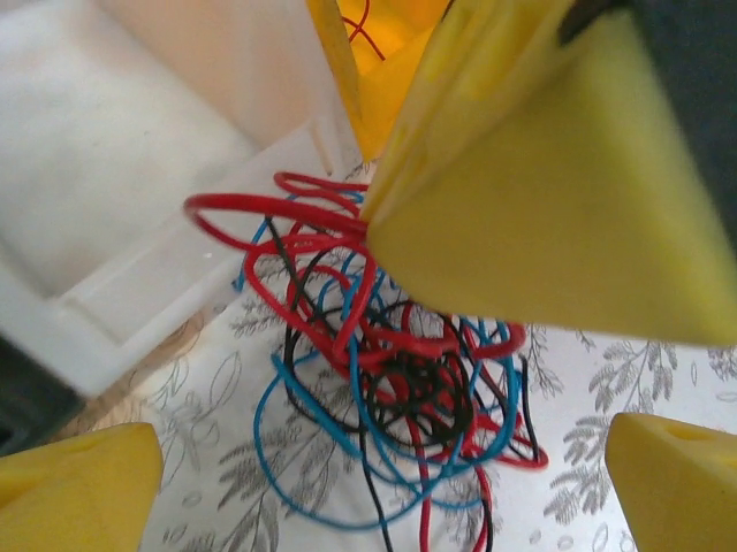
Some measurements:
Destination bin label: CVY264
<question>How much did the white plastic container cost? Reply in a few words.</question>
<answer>Can't tell from the photo.</answer>
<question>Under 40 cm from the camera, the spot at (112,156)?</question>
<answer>Yes</answer>
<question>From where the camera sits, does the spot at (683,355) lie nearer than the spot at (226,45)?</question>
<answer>No</answer>
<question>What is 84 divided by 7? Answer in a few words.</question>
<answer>It's 12.</answer>
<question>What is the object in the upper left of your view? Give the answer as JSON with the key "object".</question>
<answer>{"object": "white plastic container"}</answer>
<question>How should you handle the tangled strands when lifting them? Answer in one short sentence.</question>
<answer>Lift them slowly and gently so that loose strands don't snag or pull tighter.</answer>
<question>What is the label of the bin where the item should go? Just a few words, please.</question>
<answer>CVY264</answer>
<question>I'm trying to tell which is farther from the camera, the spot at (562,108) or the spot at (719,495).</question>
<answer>The spot at (719,495)</answer>
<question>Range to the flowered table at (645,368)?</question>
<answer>20.0 cm</answer>
